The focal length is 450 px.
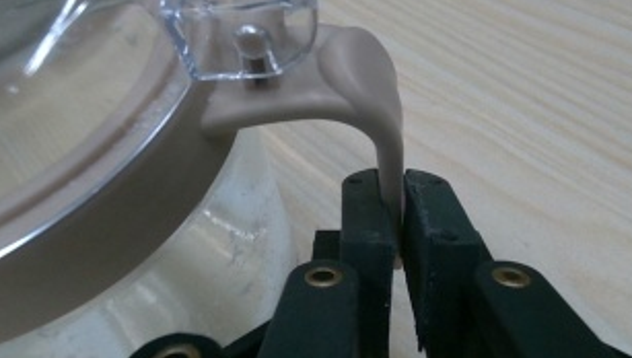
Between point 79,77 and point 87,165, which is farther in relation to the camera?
point 79,77

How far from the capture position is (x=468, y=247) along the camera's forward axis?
72 mm

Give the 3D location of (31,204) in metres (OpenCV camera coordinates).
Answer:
(-0.044, 0.004, 0.073)

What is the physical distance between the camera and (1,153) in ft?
0.597

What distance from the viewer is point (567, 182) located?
0.491 ft

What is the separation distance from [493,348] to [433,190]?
0.039 meters

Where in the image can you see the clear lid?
(31, 64)

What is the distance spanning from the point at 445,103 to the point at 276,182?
73 millimetres

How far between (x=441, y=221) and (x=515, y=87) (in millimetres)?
122

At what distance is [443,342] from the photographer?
75mm

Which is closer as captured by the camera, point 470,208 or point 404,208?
point 404,208

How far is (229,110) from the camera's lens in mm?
76

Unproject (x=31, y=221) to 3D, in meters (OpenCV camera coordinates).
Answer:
(-0.043, 0.006, 0.072)

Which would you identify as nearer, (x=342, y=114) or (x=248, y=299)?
(x=342, y=114)

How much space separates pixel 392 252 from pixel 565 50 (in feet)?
0.524

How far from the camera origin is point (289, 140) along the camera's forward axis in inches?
6.76

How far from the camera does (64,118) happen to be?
18.7cm

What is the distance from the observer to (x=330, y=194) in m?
0.157
